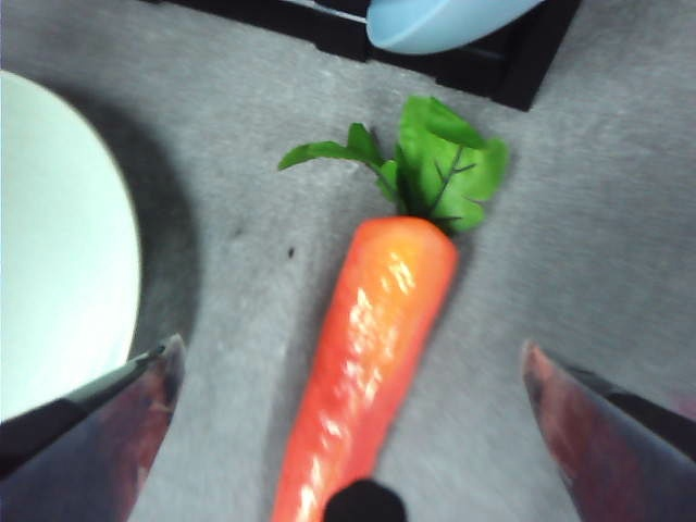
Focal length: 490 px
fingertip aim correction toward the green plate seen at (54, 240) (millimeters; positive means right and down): -128, -4
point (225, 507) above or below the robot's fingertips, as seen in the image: below
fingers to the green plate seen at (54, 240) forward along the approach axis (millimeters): 83
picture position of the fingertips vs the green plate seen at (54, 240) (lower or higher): lower
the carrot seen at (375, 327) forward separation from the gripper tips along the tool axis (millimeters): 26
